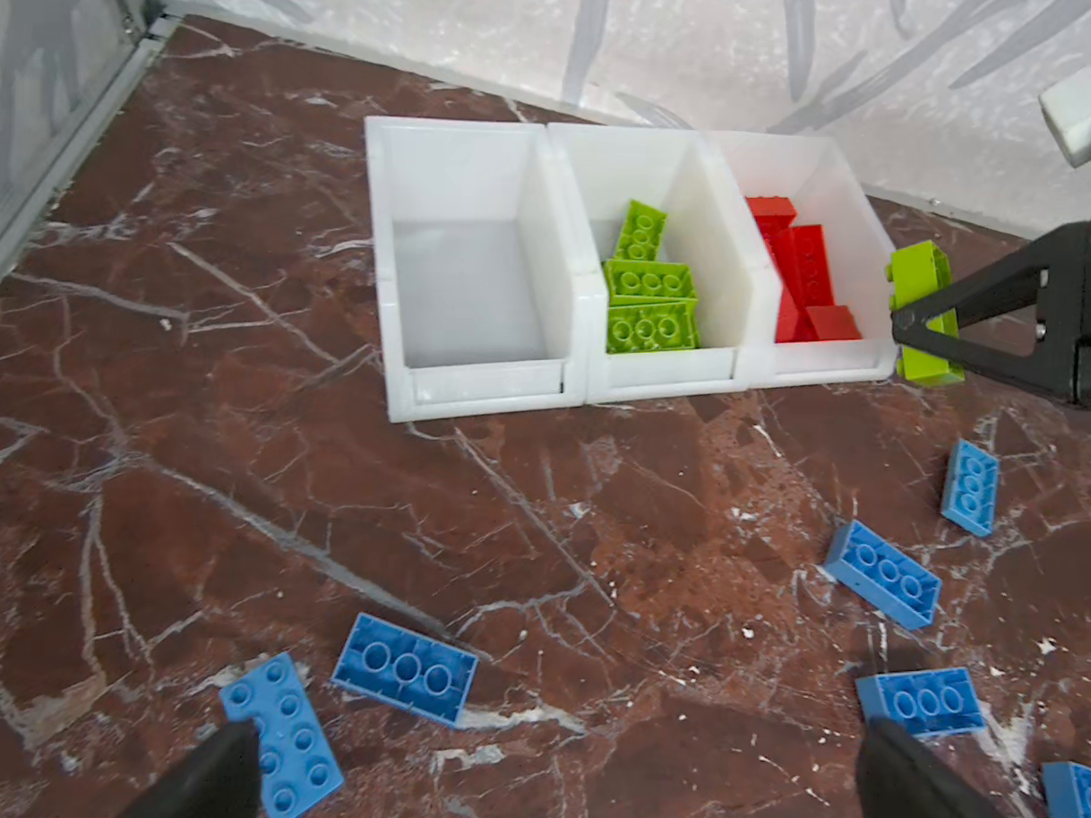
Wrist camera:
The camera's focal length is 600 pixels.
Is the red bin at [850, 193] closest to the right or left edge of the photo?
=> Right.
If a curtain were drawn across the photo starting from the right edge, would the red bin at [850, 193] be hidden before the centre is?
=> Yes.
